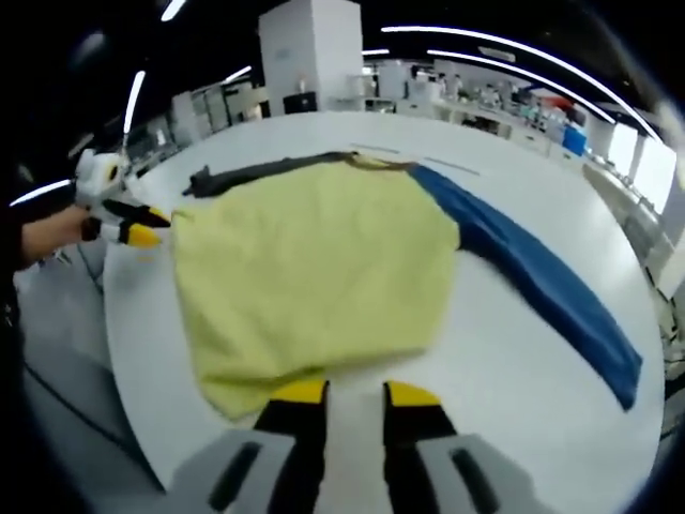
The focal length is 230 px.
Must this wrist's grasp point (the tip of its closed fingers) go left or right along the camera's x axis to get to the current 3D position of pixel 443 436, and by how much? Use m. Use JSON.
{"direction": "right", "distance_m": 0.021}

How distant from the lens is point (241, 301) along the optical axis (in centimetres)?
17.0

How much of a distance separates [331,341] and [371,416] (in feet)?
0.18

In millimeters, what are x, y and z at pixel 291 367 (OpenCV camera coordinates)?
(-39, 59, 132)

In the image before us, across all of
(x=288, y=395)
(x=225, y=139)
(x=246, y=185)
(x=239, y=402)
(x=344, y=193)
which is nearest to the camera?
(x=288, y=395)

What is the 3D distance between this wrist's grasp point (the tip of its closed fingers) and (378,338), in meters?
0.02

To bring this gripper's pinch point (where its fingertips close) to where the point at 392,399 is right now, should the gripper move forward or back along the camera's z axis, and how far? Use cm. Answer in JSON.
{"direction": "back", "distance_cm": 3.8}

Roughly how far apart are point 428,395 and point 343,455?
59 millimetres

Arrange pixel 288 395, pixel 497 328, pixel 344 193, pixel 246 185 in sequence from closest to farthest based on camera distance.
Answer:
pixel 288 395 < pixel 497 328 < pixel 344 193 < pixel 246 185

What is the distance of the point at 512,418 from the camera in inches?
3.75

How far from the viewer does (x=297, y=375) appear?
0.13 m

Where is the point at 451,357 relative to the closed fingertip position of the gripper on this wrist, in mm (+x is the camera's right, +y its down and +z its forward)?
(55, -1, 6)

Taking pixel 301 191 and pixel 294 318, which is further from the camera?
pixel 301 191

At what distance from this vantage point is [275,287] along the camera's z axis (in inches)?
6.93

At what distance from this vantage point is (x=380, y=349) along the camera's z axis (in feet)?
0.45

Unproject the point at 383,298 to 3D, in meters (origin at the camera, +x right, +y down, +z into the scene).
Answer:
(0.023, 0.017, 0.163)

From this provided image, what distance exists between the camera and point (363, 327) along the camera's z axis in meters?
0.15

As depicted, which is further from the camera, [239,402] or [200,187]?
[200,187]

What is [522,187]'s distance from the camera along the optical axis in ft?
1.03

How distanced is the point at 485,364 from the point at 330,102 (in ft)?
10.31

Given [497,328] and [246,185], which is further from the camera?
[246,185]

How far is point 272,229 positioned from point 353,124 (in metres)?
0.61

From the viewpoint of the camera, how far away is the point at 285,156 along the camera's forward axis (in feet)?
1.41

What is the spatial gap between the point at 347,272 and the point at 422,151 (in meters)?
0.38

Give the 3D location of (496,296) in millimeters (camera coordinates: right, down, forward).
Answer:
(123, 18, 164)

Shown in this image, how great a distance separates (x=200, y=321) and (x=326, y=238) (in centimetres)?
14.0

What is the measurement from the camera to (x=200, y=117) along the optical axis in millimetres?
3619
